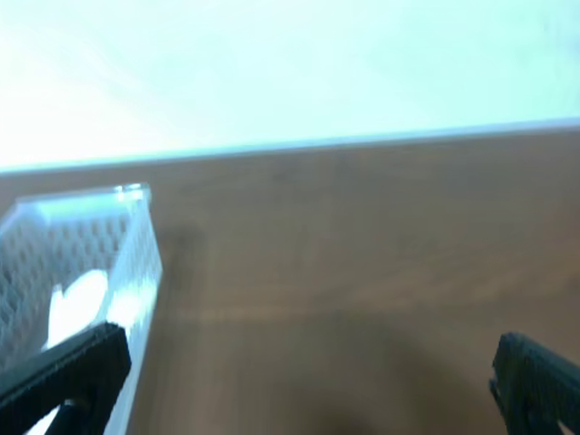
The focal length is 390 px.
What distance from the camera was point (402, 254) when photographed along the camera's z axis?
15.42 inches

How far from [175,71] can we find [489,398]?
1.714 feet

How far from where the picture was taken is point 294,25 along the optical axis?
516 mm

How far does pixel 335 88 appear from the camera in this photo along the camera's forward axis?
0.567 m

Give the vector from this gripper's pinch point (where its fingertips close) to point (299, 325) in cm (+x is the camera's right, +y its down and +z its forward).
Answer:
(0.4, 5.6, 23.5)

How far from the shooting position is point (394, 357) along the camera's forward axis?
297 millimetres

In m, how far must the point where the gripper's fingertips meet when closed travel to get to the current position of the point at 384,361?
0.223

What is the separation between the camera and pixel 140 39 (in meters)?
0.520

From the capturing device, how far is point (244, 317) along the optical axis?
1.124 feet

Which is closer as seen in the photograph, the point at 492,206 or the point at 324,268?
the point at 324,268

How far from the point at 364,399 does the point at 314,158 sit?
37.7 centimetres

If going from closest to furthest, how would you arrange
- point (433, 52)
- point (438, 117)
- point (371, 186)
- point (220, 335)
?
point (220, 335) < point (371, 186) < point (433, 52) < point (438, 117)

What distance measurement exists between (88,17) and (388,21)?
38.7cm

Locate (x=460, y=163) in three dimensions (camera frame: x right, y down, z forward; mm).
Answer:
(240, -75, 536)

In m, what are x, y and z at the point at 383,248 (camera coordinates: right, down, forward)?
(0.097, 0.032, 0.401)

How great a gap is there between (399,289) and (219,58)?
39.0cm

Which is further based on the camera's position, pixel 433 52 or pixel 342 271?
pixel 433 52

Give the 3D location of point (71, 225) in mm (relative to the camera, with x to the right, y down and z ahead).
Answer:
(-180, 7, 333)

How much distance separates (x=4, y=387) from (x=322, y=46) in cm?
54.1

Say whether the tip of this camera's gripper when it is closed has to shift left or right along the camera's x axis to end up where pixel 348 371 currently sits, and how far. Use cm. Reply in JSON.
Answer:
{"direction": "right", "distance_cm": 4.0}

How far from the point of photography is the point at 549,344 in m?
0.291

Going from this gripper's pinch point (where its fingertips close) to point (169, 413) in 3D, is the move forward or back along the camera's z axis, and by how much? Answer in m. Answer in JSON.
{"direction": "forward", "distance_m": 0.182}

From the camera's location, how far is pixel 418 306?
13.19 inches

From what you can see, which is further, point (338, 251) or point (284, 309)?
point (338, 251)

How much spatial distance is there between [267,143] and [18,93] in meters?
0.353

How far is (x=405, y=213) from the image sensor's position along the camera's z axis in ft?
1.472

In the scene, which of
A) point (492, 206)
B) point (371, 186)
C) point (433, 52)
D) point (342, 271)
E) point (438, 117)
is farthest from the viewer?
point (438, 117)
